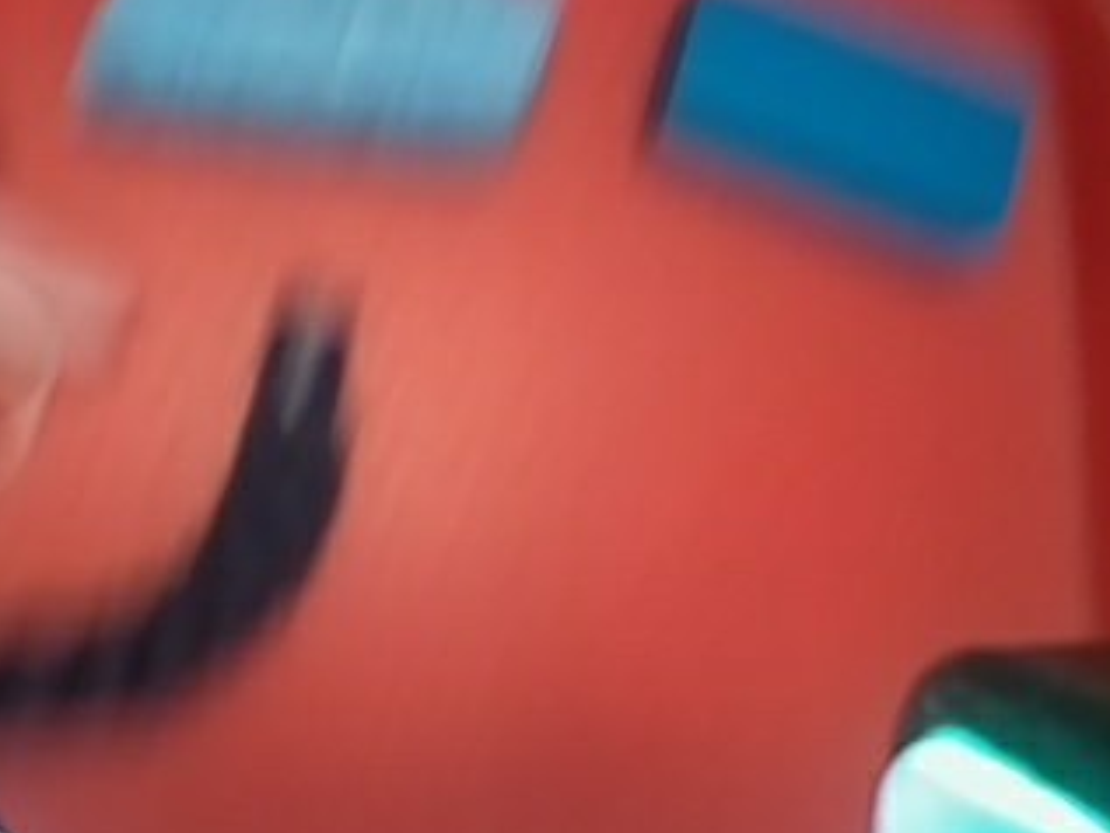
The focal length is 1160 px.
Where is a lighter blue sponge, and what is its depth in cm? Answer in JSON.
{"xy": [278, 22], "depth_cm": 19.0}
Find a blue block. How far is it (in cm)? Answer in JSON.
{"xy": [793, 47], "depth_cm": 19.8}
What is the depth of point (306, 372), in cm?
19.1
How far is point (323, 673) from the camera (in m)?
0.187
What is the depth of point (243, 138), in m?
0.194
